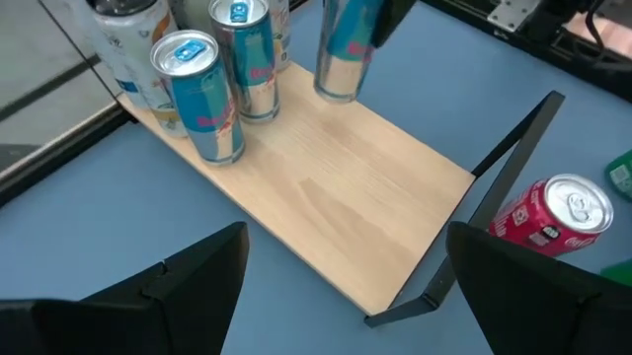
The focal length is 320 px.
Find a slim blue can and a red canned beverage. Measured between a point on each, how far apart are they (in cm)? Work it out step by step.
Slim blue can: pixel (188, 63), depth ~ 24.9 cm
Red canned beverage: pixel (554, 221), depth ~ 26.2 cm
Gap across the image ~ 32.3 cm
Depth gap = 26.2 - 24.9 = 1.3 cm
Straight-line distance = sqrt(gap across the image**2 + depth gap**2) = sqrt(32.3**2 + 1.3**2) = 32.3 cm
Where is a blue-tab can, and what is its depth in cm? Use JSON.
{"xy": [240, 16], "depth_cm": 28.0}
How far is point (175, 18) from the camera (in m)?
0.300
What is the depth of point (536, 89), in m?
0.506
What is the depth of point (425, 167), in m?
0.368
